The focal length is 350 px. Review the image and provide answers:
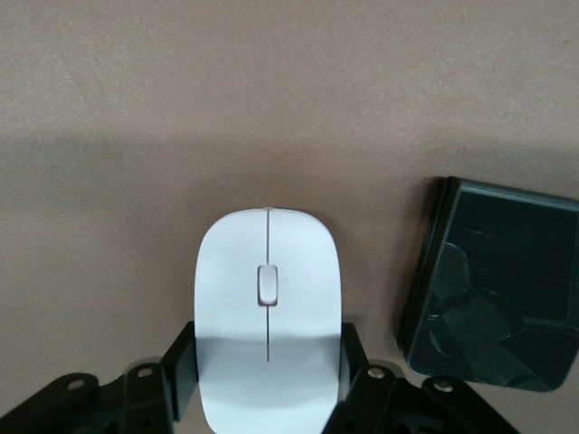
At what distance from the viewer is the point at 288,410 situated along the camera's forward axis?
142mm

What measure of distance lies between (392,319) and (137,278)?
11.2cm

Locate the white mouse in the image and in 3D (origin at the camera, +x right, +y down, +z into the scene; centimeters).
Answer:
(268, 307), at (-0.9, 3.4, 13.8)

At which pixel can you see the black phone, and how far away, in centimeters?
[493,294], 14.0 centimeters

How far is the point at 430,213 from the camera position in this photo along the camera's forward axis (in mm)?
143

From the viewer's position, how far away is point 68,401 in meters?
0.099

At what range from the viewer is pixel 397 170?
0.139 m

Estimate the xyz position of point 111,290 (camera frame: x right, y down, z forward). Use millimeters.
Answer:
(-78, 30, 150)

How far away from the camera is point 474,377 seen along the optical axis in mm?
149

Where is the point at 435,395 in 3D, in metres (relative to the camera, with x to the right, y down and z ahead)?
(0.043, 0.052, 0.104)

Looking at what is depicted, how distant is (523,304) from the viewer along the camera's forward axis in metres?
0.141

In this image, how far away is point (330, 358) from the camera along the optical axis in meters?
0.140

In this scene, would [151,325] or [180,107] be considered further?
[151,325]

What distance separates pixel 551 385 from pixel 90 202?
209 millimetres

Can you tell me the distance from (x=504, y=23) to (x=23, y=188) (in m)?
0.194

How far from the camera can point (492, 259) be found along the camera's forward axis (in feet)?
0.447

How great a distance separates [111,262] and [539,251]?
17.3 cm

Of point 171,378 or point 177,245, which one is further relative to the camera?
point 177,245
